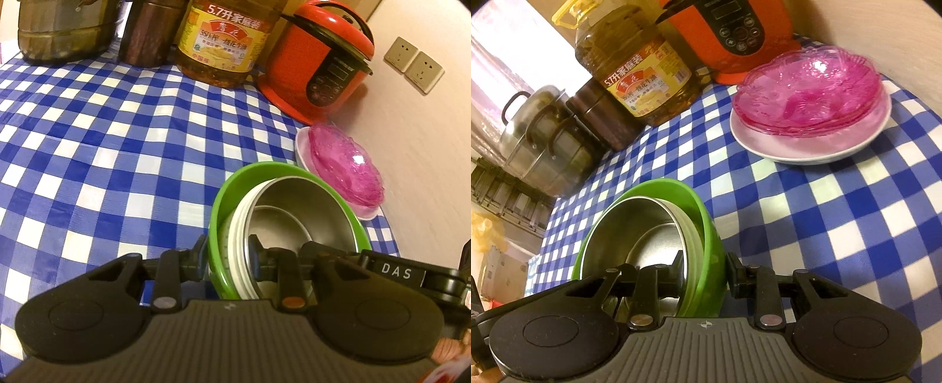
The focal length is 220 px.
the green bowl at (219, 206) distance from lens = 13.5cm.
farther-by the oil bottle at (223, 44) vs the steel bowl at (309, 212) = 14.4cm.
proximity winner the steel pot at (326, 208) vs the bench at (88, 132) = The steel pot.
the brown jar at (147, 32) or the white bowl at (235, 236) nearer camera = The white bowl.
